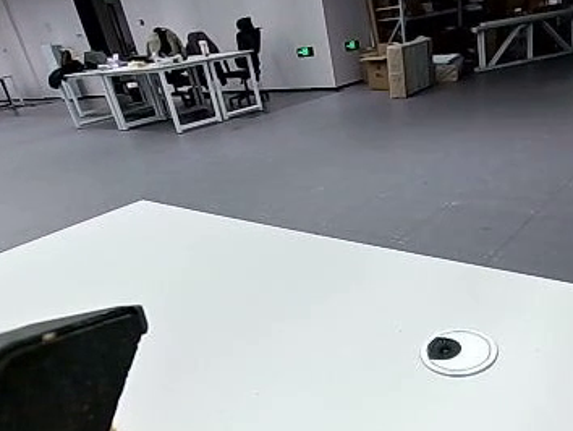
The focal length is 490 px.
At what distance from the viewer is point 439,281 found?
1.506 feet

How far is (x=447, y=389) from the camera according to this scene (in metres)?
0.320

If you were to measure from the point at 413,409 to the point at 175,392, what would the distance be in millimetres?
193

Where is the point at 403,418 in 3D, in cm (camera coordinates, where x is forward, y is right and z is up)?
(30.5, 7.7, -13.5)

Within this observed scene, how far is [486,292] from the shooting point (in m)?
0.421

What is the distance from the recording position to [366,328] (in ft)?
1.363

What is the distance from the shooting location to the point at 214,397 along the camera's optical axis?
37.5 cm

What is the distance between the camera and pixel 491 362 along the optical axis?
1.091 feet

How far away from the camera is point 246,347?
0.431 meters

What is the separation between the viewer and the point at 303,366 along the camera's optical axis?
1.264 ft

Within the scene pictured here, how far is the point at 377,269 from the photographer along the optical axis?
1.679ft

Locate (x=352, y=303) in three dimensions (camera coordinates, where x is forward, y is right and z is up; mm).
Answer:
(456, 62, -83)

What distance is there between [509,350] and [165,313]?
34.5cm

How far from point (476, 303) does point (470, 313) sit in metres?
0.015

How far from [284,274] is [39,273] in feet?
1.234

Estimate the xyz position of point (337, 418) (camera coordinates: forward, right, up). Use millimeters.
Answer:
(321, 34, -139)

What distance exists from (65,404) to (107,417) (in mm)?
12
